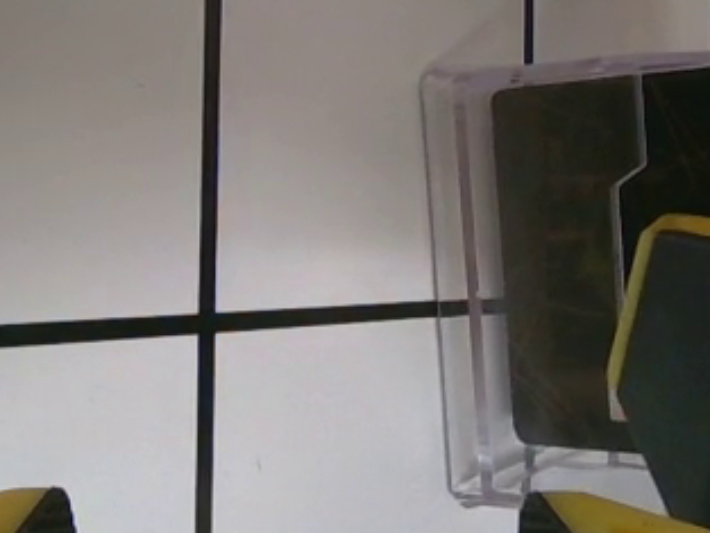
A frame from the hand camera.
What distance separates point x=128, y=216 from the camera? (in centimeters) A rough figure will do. 16
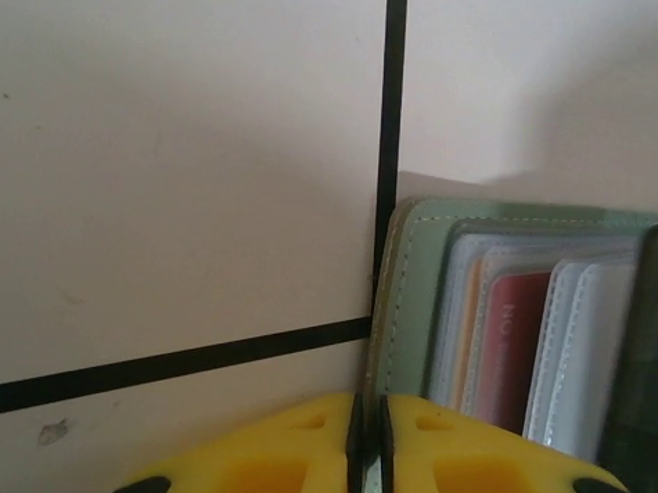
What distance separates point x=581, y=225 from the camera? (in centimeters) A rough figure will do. 11
